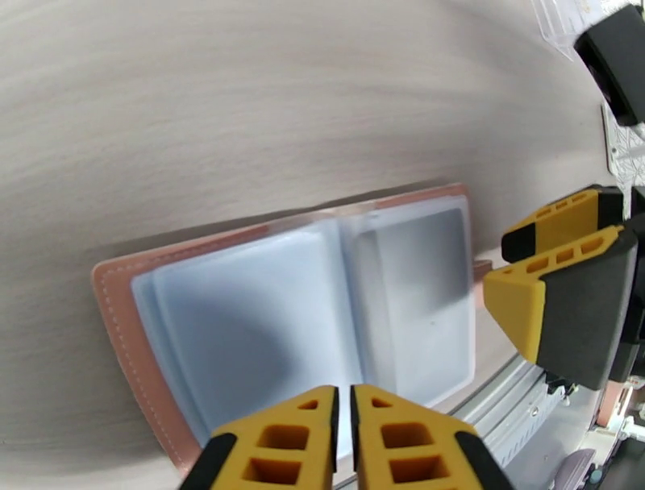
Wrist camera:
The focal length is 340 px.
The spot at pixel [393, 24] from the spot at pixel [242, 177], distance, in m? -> 0.105
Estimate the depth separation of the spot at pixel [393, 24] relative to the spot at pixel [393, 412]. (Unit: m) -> 0.063
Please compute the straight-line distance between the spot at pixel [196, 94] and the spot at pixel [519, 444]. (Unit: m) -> 0.383
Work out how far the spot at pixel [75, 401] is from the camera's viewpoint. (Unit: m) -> 0.073
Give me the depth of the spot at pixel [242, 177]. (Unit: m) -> 0.104
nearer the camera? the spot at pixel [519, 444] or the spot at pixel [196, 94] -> spot at pixel [196, 94]
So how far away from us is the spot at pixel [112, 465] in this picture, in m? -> 0.078
